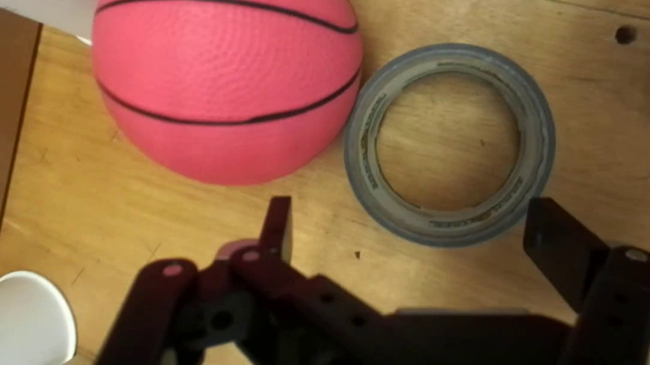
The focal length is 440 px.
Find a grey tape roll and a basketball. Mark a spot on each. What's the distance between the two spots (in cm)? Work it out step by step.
Grey tape roll: pixel (462, 228), depth ≈ 22.5 cm
Basketball: pixel (228, 45), depth ≈ 15.6 cm
Difference in the image plane ≈ 13.0 cm
Depth difference = 22.5 − 15.6 = 6.9 cm
Distance = √(difference in the image plane² + depth difference²) = √(13.0² + 6.9²) = 14.7 cm
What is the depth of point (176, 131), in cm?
16.9
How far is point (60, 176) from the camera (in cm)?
31.6
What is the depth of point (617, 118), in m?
0.215
